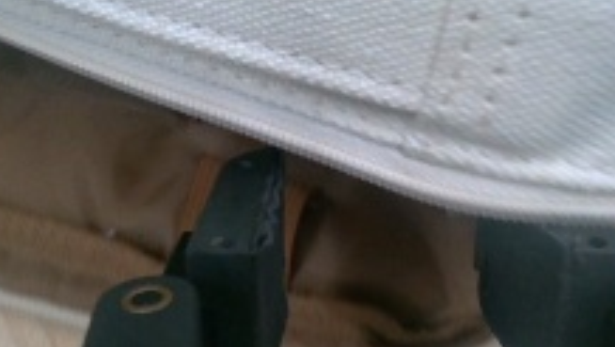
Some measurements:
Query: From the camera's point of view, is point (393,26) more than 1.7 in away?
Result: yes
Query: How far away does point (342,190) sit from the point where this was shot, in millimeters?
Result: 131
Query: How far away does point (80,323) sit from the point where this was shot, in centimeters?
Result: 13.3
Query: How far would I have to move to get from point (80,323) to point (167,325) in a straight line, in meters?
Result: 0.078
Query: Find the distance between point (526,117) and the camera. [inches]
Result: 2.8
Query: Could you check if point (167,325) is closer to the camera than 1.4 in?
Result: no
